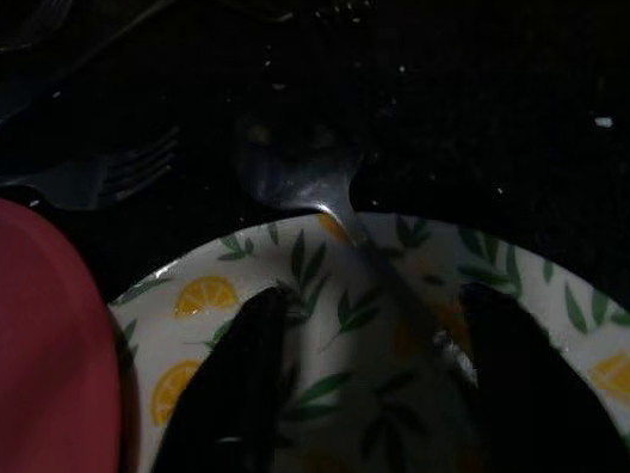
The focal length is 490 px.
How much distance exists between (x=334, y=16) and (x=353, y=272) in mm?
125

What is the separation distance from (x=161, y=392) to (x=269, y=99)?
111 mm

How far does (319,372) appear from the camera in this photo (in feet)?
0.373

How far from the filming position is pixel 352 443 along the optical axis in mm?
106

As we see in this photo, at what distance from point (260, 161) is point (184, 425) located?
0.097 m

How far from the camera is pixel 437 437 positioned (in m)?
0.103

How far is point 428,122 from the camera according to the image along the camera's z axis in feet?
0.536

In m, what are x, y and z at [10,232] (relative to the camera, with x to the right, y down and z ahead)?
(-0.095, -0.001, 0.157)

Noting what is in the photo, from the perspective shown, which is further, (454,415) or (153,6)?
(153,6)

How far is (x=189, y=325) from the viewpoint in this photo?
128mm

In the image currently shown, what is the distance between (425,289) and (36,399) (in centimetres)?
10.3

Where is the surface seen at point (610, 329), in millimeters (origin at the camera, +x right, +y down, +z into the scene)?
(66, 21, 106)

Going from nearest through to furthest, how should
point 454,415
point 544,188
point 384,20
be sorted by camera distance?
point 454,415 < point 544,188 < point 384,20

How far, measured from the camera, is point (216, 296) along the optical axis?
130mm

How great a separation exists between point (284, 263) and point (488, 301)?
0.173 feet

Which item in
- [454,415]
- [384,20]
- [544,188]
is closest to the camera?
[454,415]

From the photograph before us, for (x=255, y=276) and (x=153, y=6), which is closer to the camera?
(x=255, y=276)

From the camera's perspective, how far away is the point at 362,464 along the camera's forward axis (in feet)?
0.342

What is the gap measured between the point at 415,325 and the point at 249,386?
1.76 inches

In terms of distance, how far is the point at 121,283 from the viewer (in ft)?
0.511

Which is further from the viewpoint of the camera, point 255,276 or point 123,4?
point 123,4

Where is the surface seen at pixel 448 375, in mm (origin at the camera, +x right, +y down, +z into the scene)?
(29, 30, 107)

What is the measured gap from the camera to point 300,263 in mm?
129
